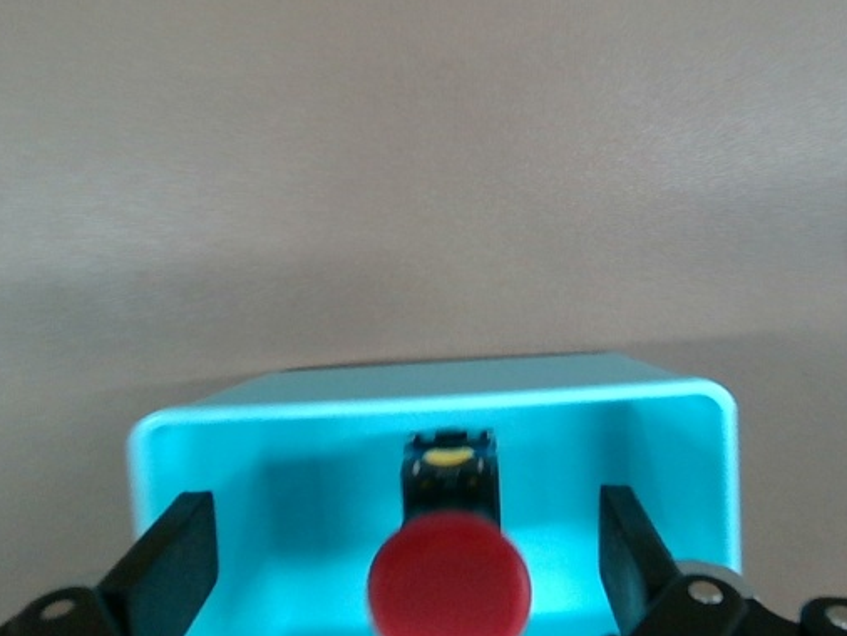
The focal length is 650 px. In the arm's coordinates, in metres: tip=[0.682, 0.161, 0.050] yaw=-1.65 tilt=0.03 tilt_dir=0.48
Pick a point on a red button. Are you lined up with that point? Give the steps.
Red button: at (451, 589)
Where the gripper would land: (411, 503)
Offset right in the image ~ 0.010 m
Offset up in the image ~ -0.009 m
Image right, in the arm's axes = (cos(yaw), sin(yaw)) = (cos(-1.65), sin(-1.65)) = (-0.079, -0.997)
Image up, in the arm's axes = (-sin(yaw), cos(yaw)) = (0.997, -0.079)
Move = offset right * image right + offset up * image up = 0.010 * (-0.079, -0.997) + (-0.009) * (0.997, -0.079) = (-0.010, -0.009) m
Target = tip + move = (0.682, 0.161) + (-0.010, -0.009) = (0.672, 0.152) m
Length of the move = sqrt((-0.010)**2 + (-0.009)**2) = 0.013 m
Lined up (within 0.02 m)? 0.013 < 0.02, so yes
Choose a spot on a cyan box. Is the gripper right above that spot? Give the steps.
Cyan box: at (682, 435)
Where the gripper would land: (411, 503)
Offset right in the image ~ 0.072 m
Offset up in the image ~ 0.013 m
Image right, in the arm's axes = (cos(yaw), sin(yaw)) = (cos(-1.65), sin(-1.65)) = (-0.079, -0.997)
Image up, in the arm's axes = (-sin(yaw), cos(yaw)) = (0.997, -0.079)
Move = offset right * image right + offset up * image up = 0.072 * (-0.079, -0.997) + 0.013 * (0.997, -0.079) = (0.007, -0.073) m
Target = tip + move = (0.682, 0.161) + (0.007, -0.073) = (0.689, 0.088) m
Length of the move = sqrt(0.007**2 + (-0.073)**2) = 0.073 m
Lined up (within 0.02 m)? 0.073 >= 0.02, so no
